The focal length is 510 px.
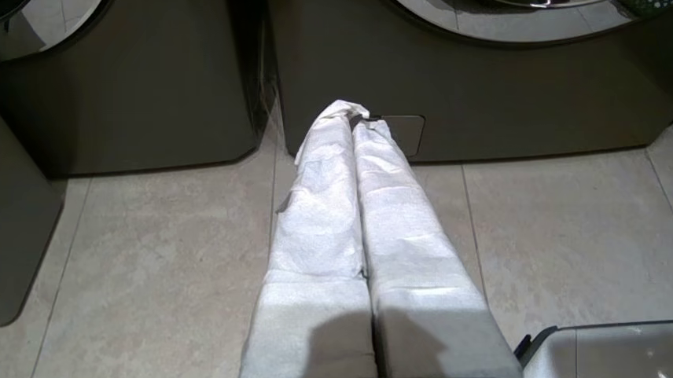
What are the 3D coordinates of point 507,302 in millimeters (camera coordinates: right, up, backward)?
(258, -170, -815)

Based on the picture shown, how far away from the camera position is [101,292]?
2.690 feet

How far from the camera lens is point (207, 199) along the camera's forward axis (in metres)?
0.91

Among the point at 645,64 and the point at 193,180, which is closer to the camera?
the point at 645,64

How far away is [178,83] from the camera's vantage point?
750 mm

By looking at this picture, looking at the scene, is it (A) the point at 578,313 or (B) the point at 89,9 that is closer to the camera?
(B) the point at 89,9

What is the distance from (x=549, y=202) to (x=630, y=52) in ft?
0.92

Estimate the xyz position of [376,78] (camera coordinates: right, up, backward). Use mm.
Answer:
(57, 161, -742)

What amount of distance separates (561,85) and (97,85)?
68.4 centimetres

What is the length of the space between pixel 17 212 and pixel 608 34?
878mm

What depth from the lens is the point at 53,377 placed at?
2.463 feet

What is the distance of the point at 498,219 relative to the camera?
2.914 feet

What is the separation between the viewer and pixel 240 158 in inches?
37.44

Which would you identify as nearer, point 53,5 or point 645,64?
point 53,5

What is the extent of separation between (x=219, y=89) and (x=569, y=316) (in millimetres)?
628

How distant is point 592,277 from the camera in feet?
2.74

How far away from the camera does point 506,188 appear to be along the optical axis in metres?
0.92
